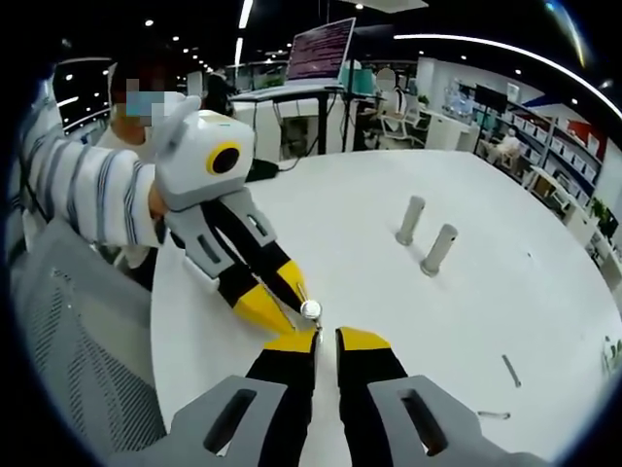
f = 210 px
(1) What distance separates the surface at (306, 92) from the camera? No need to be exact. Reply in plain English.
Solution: The surface at (306, 92) lies at roughly 45 centimetres from the camera.
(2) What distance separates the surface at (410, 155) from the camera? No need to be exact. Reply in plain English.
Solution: The surface at (410, 155) lies at roughly 55 centimetres from the camera.
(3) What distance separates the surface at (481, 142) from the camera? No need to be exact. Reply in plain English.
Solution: The surface at (481, 142) lies at roughly 271 centimetres from the camera.
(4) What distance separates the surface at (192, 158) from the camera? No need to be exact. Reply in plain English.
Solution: The surface at (192, 158) lies at roughly 11 centimetres from the camera.
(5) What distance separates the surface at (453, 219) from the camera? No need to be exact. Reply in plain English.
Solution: The surface at (453, 219) lies at roughly 31 centimetres from the camera.
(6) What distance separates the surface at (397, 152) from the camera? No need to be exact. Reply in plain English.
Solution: The surface at (397, 152) lies at roughly 56 centimetres from the camera.
